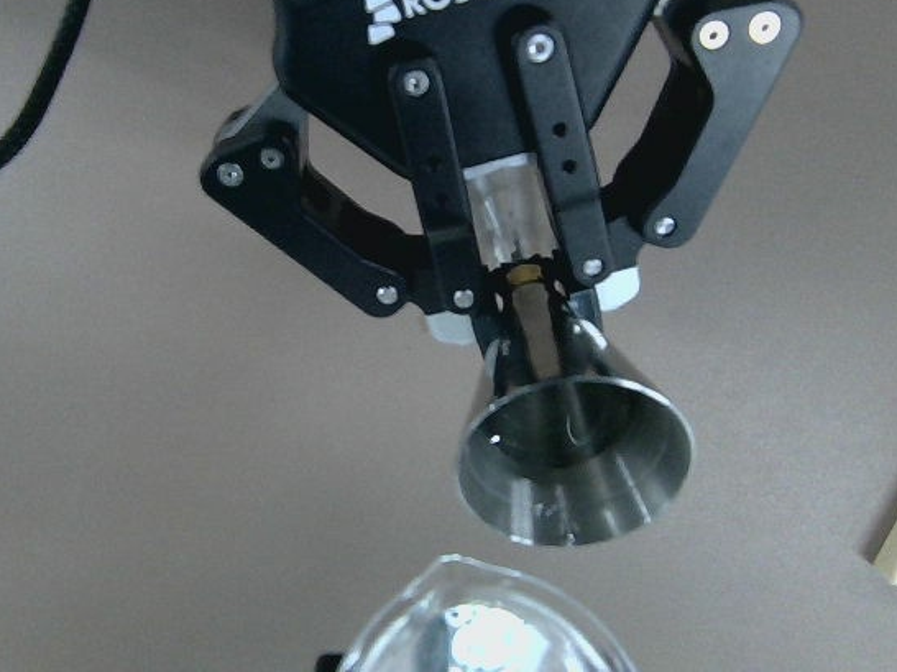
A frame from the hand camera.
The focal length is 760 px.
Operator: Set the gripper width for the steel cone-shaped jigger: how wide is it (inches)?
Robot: I'd put it at 1.8 inches.
